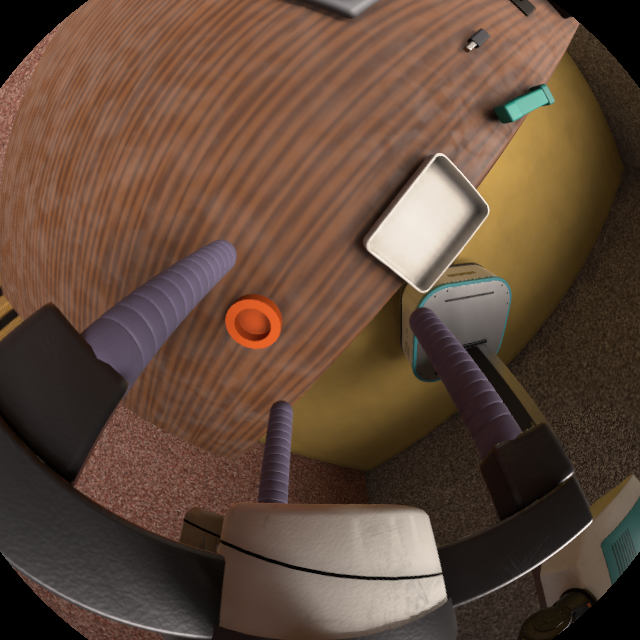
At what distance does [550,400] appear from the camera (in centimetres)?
92.8

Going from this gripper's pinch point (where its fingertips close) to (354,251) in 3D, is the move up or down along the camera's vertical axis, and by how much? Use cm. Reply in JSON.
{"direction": "up", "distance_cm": 8.0}

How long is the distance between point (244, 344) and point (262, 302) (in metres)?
0.063

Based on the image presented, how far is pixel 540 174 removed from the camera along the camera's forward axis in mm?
714

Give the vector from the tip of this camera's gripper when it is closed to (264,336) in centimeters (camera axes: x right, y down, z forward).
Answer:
(-6.0, 1.2, 13.9)

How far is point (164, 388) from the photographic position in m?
0.342

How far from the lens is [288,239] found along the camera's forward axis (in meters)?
0.233

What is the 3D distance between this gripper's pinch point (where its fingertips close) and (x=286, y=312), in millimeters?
139

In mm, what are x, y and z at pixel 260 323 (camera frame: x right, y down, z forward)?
(-72, 4, 281)

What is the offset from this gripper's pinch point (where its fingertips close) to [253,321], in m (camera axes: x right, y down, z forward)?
(-0.074, -0.006, 0.139)

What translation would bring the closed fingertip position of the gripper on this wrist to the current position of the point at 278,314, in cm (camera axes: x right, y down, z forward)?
(-4.0, -1.4, 12.4)

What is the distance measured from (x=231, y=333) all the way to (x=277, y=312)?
0.063 m

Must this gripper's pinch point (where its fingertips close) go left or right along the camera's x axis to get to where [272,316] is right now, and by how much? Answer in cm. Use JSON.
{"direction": "left", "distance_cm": 4.6}

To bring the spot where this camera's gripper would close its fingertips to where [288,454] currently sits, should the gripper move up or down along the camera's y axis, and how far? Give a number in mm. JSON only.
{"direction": "down", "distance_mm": 75}

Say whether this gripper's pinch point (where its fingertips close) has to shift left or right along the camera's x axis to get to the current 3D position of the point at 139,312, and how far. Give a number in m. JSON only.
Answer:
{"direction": "left", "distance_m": 0.036}

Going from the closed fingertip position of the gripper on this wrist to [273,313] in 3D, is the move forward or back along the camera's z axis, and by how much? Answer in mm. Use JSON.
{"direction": "forward", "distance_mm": 117}

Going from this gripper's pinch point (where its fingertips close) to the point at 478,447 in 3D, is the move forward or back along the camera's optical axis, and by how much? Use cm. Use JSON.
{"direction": "back", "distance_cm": 8.1}

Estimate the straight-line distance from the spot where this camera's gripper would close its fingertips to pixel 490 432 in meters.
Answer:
0.107

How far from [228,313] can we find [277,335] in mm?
62

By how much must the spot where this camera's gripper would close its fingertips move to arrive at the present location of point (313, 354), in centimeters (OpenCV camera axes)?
(-0.2, 3.7, 16.6)
